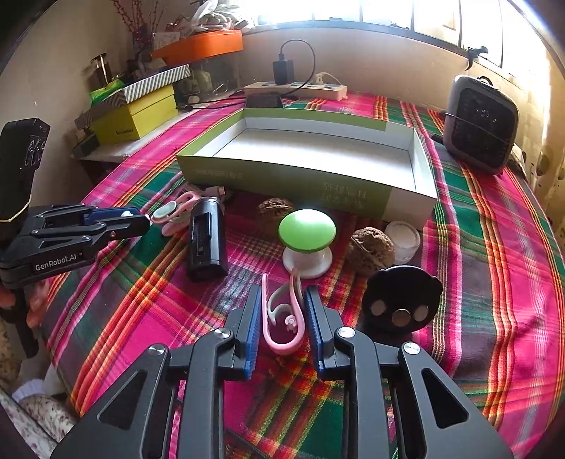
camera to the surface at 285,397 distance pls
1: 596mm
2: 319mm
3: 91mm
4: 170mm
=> 3
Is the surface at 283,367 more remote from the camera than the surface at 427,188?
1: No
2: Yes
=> 1
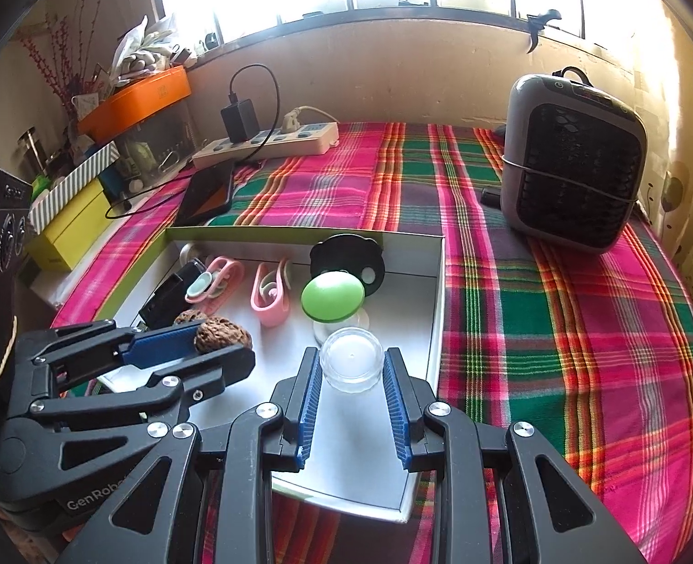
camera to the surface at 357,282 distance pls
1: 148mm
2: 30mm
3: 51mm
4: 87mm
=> 1
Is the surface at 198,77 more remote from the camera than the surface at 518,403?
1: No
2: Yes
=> 2
